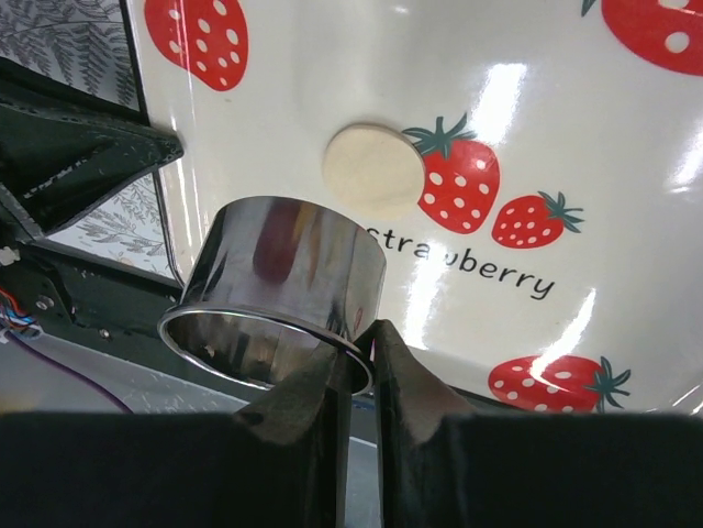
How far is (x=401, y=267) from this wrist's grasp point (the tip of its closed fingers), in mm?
134

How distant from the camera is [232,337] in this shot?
0.159m

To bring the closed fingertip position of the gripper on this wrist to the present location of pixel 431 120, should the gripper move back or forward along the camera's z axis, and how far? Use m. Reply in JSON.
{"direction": "forward", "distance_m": 0.064}

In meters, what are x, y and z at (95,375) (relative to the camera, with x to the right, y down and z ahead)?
(-0.274, 0.119, 0.512)

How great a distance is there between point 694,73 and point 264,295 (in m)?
0.176

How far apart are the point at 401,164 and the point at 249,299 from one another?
138 mm

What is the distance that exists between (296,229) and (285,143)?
5.10 inches

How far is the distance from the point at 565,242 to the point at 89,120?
233mm

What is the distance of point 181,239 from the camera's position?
0.304 meters

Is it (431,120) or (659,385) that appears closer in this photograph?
(431,120)

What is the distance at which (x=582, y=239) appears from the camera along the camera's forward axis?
23.1 cm

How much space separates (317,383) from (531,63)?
158mm

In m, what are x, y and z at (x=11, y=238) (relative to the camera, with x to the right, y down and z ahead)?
(-0.152, -0.012, 0.215)

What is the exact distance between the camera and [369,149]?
23.0 cm

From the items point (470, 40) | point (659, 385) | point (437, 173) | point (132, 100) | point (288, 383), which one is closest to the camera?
point (288, 383)

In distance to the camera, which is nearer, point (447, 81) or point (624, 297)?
point (447, 81)

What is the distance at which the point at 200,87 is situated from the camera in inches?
9.29

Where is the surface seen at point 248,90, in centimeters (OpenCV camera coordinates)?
(-4.9, -8.3, 22.9)

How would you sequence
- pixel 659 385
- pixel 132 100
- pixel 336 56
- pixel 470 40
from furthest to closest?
pixel 659 385, pixel 132 100, pixel 336 56, pixel 470 40

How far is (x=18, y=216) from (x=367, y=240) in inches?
6.67

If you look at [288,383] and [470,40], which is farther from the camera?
[470,40]

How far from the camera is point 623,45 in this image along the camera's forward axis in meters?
0.172

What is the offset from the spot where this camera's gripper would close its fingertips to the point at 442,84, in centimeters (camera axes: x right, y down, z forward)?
(3.5, -9.6, 5.2)

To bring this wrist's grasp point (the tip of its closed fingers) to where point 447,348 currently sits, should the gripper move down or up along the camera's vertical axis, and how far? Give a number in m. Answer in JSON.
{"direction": "down", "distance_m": 0.036}

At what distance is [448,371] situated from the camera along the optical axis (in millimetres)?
333

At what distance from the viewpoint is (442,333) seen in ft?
1.013

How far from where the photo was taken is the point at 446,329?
30.5cm
